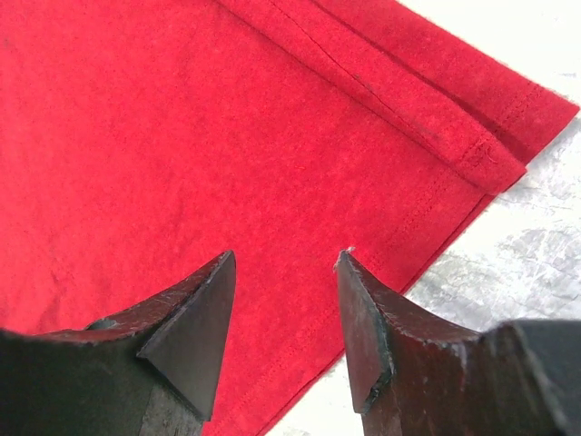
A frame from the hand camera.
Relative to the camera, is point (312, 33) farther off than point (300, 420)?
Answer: no
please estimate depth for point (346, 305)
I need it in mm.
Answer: 120
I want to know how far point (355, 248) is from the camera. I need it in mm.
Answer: 216
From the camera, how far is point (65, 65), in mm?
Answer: 270
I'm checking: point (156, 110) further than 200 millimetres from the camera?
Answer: yes
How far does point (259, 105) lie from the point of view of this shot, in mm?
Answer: 225
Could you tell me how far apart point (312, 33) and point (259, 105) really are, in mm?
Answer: 53
